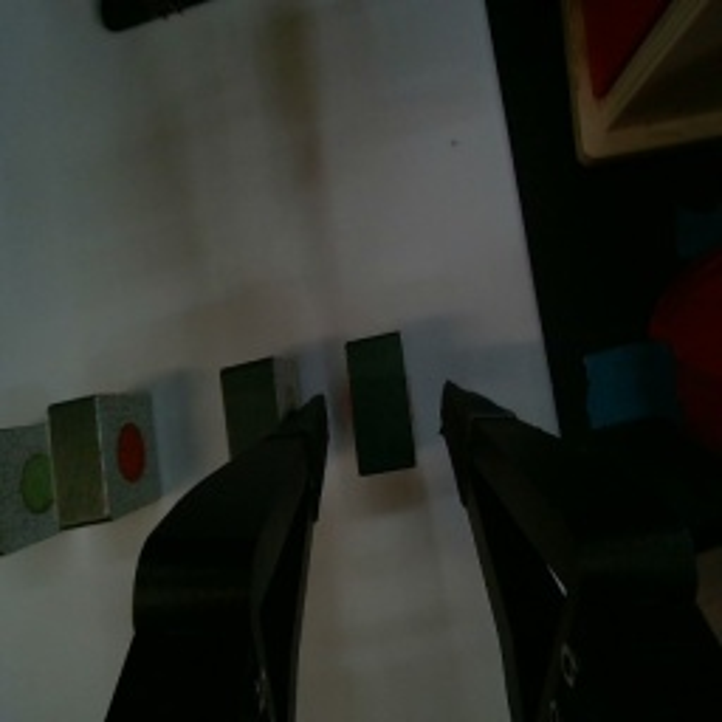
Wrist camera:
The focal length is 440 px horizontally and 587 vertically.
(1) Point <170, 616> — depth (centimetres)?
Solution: 7 centimetres.
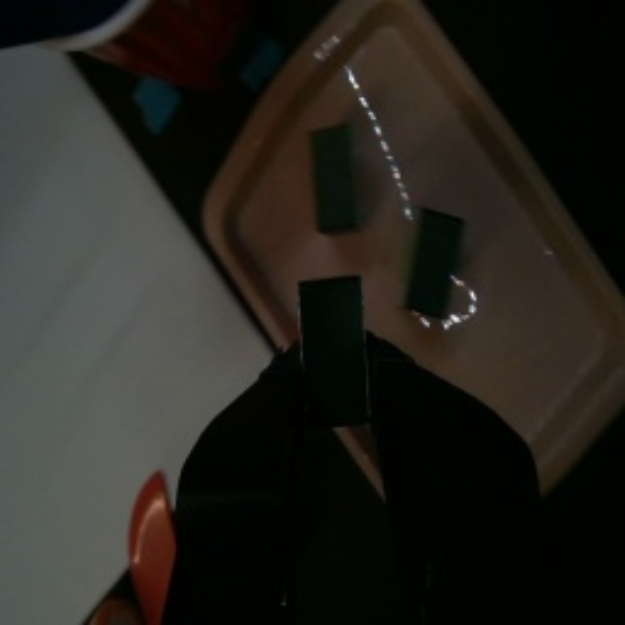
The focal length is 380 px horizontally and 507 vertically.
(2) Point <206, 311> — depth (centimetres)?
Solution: 23 centimetres.
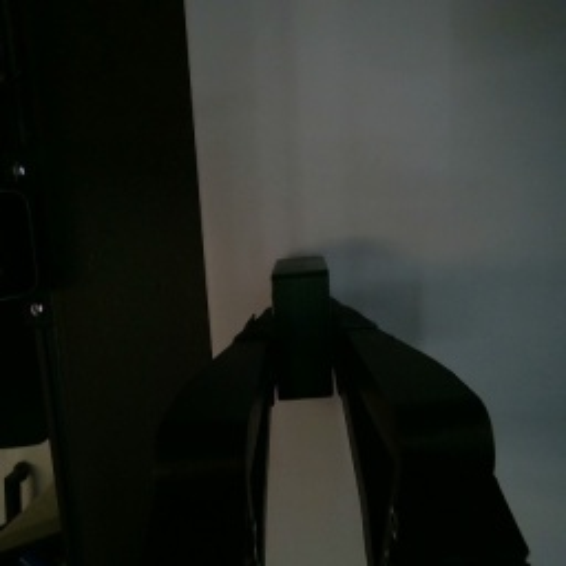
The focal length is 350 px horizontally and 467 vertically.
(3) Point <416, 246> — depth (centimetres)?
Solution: 15 centimetres.
